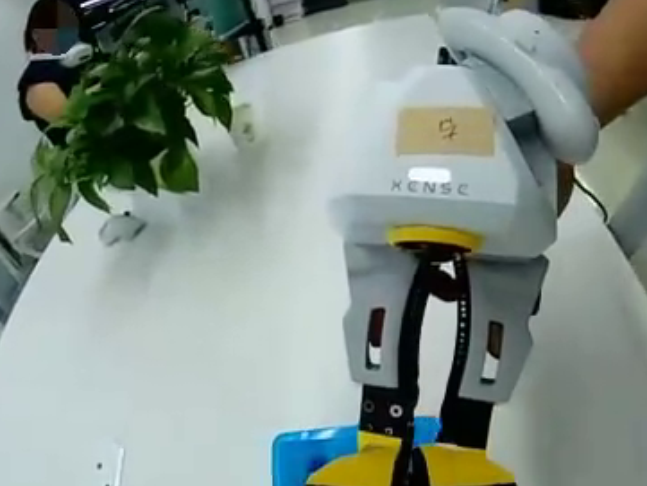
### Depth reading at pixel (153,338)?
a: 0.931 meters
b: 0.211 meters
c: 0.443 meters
c

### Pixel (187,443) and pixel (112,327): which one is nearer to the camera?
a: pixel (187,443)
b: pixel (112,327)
a

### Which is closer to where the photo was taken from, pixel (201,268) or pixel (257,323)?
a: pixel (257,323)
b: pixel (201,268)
a

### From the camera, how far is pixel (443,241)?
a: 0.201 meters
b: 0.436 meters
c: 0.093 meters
c

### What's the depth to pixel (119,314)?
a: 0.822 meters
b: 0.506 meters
b

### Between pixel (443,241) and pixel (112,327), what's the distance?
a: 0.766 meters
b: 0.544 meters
b

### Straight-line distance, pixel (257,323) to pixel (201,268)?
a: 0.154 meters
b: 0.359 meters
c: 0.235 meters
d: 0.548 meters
a

